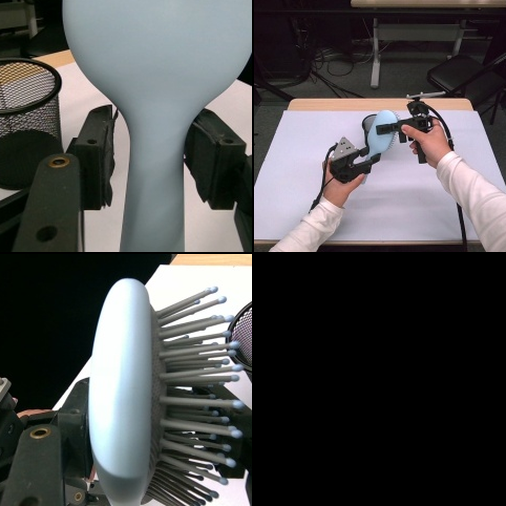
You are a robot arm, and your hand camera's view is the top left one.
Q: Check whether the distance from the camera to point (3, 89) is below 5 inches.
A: nope
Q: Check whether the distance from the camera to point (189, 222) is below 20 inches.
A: yep
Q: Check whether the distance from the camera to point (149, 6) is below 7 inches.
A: yep
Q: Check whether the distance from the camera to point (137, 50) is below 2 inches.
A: nope
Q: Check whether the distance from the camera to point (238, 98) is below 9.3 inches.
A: nope
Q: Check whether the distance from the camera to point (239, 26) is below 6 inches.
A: yep
